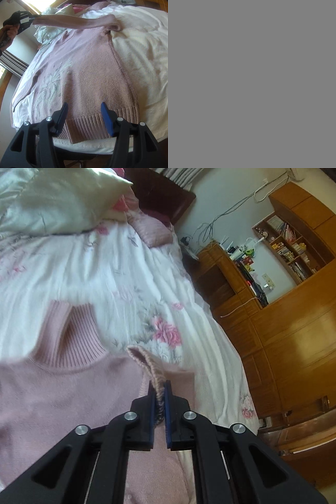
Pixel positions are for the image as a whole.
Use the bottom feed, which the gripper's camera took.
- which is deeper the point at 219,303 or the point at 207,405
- the point at 219,303
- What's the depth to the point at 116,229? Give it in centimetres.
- 63.4 cm
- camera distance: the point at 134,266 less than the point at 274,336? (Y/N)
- Y
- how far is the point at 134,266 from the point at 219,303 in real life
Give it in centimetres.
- 155.6 cm
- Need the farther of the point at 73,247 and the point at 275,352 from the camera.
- the point at 275,352
